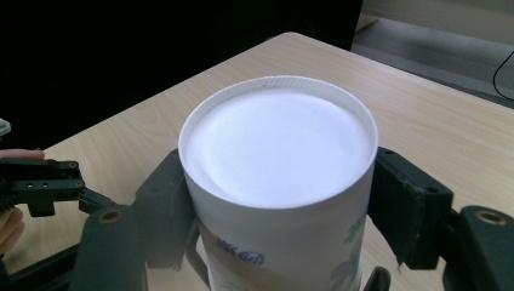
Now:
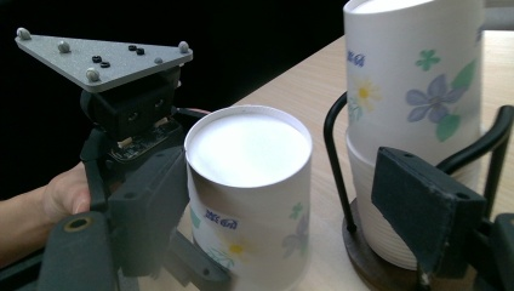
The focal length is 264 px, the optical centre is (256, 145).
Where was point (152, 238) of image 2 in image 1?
on the gripper
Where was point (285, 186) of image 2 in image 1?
moved
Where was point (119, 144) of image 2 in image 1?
out of view
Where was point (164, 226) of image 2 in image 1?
on the gripper
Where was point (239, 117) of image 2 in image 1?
moved
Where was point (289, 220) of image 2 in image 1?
moved
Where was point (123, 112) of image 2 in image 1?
out of view
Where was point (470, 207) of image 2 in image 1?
on the gripper
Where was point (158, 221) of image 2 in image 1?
on the gripper
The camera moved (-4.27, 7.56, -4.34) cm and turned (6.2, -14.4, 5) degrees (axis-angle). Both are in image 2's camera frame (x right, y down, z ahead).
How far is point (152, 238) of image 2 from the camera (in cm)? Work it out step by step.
In image 1: it moves with the camera, so can't triangulate
Estimated depth ~ 6.5 cm
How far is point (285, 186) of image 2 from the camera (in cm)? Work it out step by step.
In image 1: it moved, so can't triangulate
Estimated depth ~ 9.4 cm
